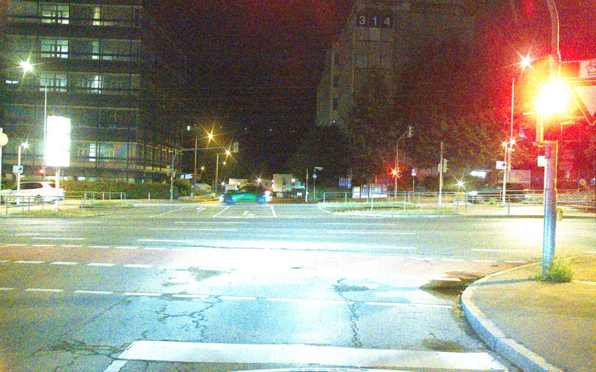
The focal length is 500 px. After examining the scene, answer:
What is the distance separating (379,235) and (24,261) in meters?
10.1

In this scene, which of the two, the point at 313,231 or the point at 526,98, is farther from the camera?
the point at 526,98

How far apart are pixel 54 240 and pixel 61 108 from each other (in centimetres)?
5110

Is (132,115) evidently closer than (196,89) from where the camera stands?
No

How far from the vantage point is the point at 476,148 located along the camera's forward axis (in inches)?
2023

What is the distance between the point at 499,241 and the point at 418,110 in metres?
42.6

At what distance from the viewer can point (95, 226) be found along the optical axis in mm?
18345

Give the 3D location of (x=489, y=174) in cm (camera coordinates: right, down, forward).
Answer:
(2392, -106, 6426)

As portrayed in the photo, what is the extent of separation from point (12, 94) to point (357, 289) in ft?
206

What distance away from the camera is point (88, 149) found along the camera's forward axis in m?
58.9

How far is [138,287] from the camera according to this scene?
7454 mm

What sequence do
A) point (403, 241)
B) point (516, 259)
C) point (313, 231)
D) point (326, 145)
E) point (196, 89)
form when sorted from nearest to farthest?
point (516, 259)
point (403, 241)
point (313, 231)
point (196, 89)
point (326, 145)

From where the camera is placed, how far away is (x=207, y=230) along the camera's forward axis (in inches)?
662

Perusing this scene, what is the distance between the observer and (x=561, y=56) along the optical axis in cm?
878

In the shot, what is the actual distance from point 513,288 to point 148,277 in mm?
5868

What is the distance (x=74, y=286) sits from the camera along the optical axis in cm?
739

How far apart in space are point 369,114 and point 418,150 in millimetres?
6380

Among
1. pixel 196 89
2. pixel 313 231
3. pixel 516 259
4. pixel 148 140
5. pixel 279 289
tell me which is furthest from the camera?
pixel 148 140

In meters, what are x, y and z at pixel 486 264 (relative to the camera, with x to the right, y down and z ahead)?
(3.93, 1.66, 10.71)

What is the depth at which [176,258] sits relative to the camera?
10463mm

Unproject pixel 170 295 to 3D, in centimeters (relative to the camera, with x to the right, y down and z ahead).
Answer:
(-185, 150, 699)

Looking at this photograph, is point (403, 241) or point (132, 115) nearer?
point (403, 241)

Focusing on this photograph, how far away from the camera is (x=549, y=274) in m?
8.73
